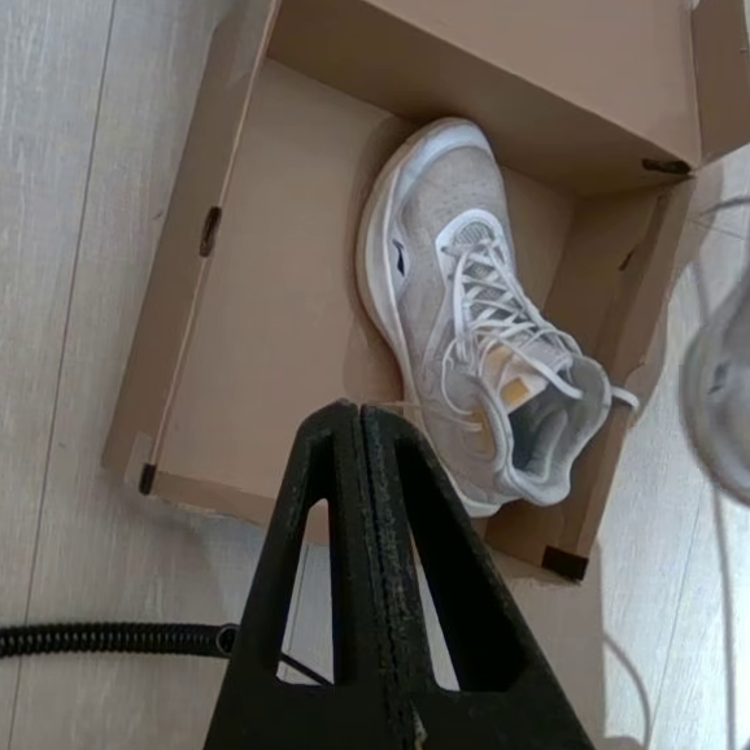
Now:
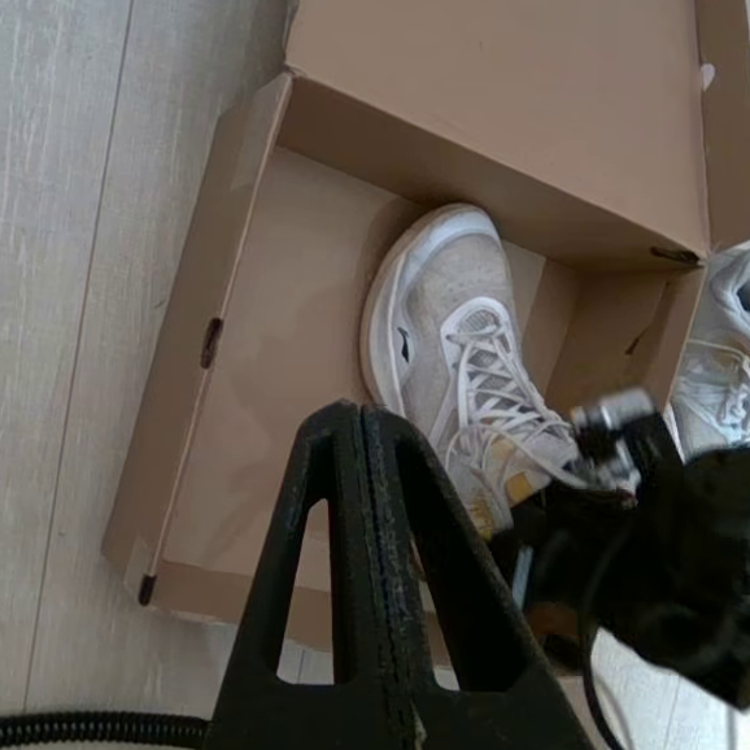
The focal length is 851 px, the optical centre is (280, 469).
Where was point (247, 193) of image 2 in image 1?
[243, 85]
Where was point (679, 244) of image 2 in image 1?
[670, 154]
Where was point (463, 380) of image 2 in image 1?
[459, 291]
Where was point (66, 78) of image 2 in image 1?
out of view
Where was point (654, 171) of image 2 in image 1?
[645, 82]
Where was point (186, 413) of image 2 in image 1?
[184, 304]
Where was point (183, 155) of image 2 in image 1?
[179, 67]
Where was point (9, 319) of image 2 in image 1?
[8, 227]
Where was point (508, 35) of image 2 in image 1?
out of view
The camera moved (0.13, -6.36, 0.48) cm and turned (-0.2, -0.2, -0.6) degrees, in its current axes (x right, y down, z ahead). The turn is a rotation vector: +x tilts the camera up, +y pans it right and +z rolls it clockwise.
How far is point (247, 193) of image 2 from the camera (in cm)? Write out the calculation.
Match in image 1: (243, 85)
Lens distortion: small
Corrected for the turn = (243, 85) rotated by (0.2, 0.2, 0.6) degrees = (250, 81)
Parallax in y = 81 - 193 = -112 px
Pixels from centre = 81 - 469 = -388 px
Depth = (focal length × move down - pixels from centre × move ahead) / parallax = (851 × (-6.36) - (-388) × 0.48) / (-112) = (-5412.36 - (-186.24)) / (-112) = -5226.12 / (-112) = 46.7 cm
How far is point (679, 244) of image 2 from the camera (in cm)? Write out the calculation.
Match in image 1: (670, 154)
Lens distortion: small
Corrected for the turn = (670, 154) rotated by (0.2, 0.2, 0.6) degrees = (677, 154)
Parallax in y = 154 - 244 = -90 px
Pixels from centre = 154 - 469 = -315 px
Depth = (focal length × move down - pixels from centre × move ahead) / parallax = (851 × (-6.36) - (-315) × 0.48) / (-90) = (-5412.36 - (-151.2)) / (-90) = -5261.16 / (-90) = 58.5 cm
